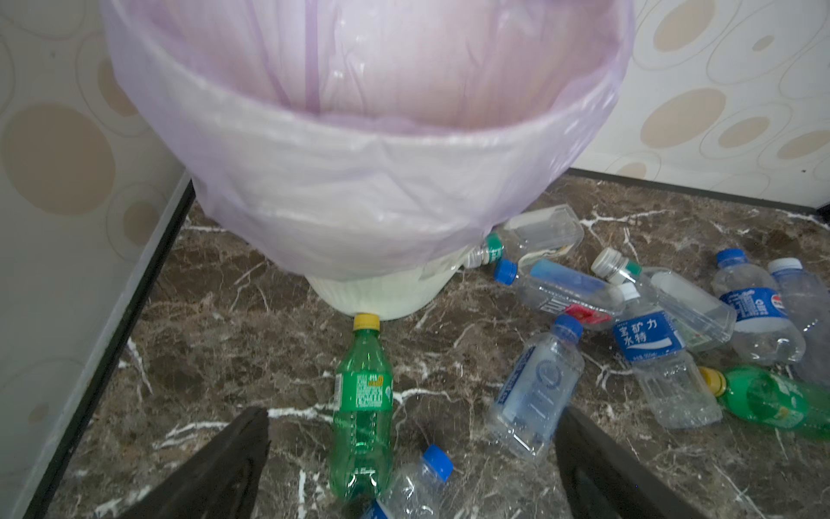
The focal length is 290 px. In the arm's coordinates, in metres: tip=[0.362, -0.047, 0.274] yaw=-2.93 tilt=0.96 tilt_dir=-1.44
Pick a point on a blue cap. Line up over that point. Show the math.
Blue cap: at (436, 458)
Going straight down, the gripper lands at: (383, 427)
Offset right in the image ≈ 0.054 m
Offset up in the image ≈ -0.026 m
Image right, in the arm's axes = (cos(yaw), sin(yaw)) = (cos(-2.93), sin(-2.93)) = (-0.978, -0.210)
Image up, in the arm's axes = (-sin(yaw), cos(yaw)) = (0.210, -0.978)
Move = offset right * image right + offset up * image up = 0.054 * (-0.978, -0.210) + (-0.026) * (0.210, -0.978) = (-0.058, 0.014) m
New position = tip + move = (0.362, -0.047) + (-0.058, 0.014) = (0.304, -0.033) m
Distance to move = sqrt((-0.058)^2 + 0.014^2) = 0.060 m
Lined up already (within 0.02 m)? 0.060 >= 0.02, so no
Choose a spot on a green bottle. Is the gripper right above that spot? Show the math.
Green bottle: at (361, 451)
Going straight down, the gripper lands at: (383, 427)
Offset right in the image ≈ -0.020 m
Offset up in the image ≈ -0.018 m
Image right, in the arm's axes = (cos(yaw), sin(yaw)) = (cos(-2.93), sin(-2.93)) = (-0.978, -0.210)
Image up, in the arm's axes = (-sin(yaw), cos(yaw)) = (0.210, -0.978)
Move = offset right * image right + offset up * image up = -0.020 * (-0.978, -0.210) + (-0.018) * (0.210, -0.978) = (0.016, 0.022) m
New position = tip + move = (0.362, -0.047) + (0.016, 0.022) = (0.378, -0.025) m
Distance to move = sqrt(0.016^2 + 0.022^2) = 0.027 m
Lined up (within 0.02 m)? 0.027 >= 0.02, so no
